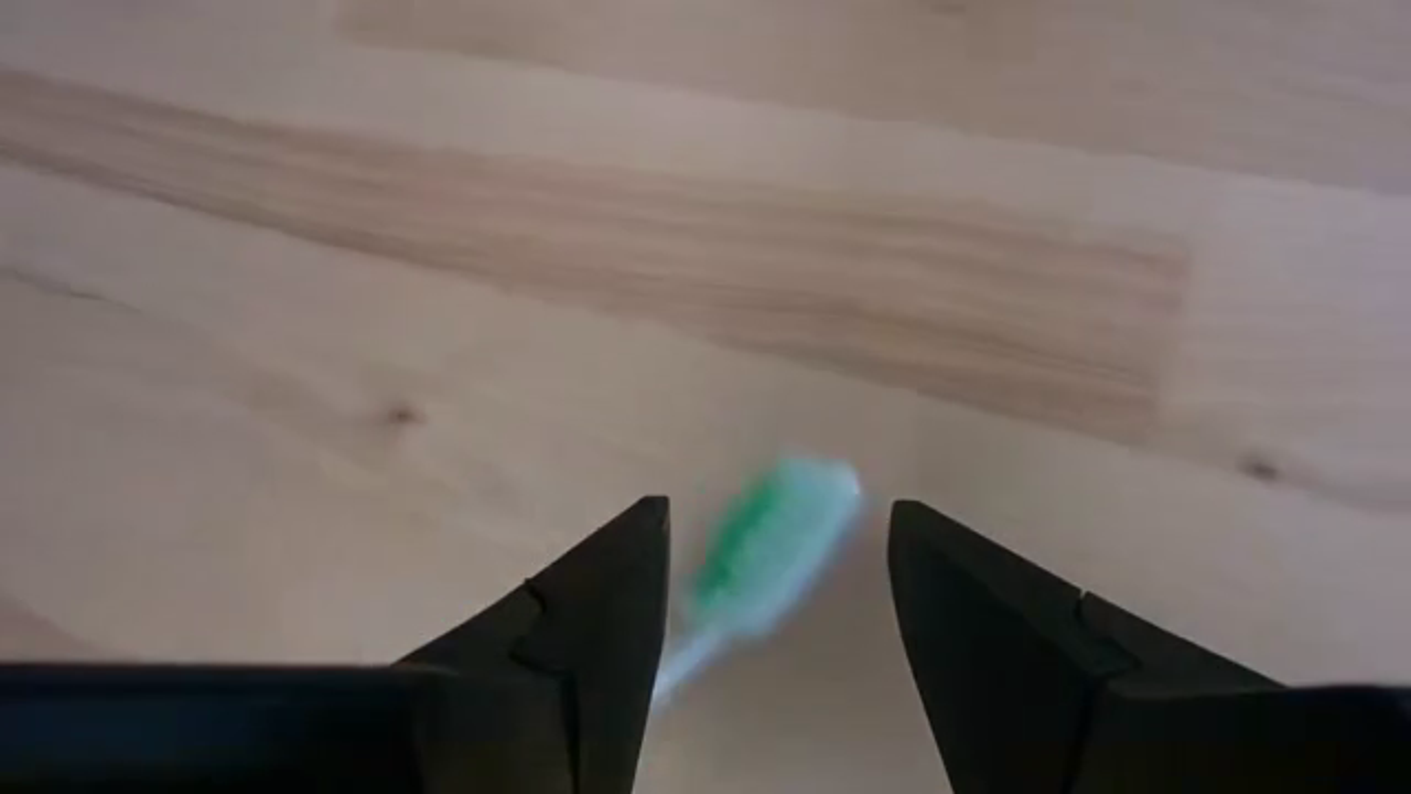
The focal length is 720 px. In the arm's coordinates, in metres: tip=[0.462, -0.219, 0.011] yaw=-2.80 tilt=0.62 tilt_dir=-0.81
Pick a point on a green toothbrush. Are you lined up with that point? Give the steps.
Green toothbrush: pixel (761, 554)
Where the gripper would land if lowered straight down: (792, 531)
Error right in the picture ≈ -0.005 m
Error up in the picture ≈ -0.003 m
Picture right, in the arm's axes = (cos(yaw), sin(yaw)) = (cos(-2.80), sin(-2.80)) = (-0.942, -0.335)
Picture up, in the arm's axes = (-sin(yaw), cos(yaw)) = (0.335, -0.942)
Move = error right * picture right + error up * picture up = -0.005 * (-0.942, -0.335) + (-0.003) * (0.335, -0.942) = (0.004, 0.005) m
New position = tip + move = (0.462, -0.219) + (0.004, 0.005) = (0.466, -0.214) m
Distance to move = sqrt(0.004^2 + 0.005^2) = 0.006 m
Lined up (within 0.02 m)? 0.006 < 0.02, so yes
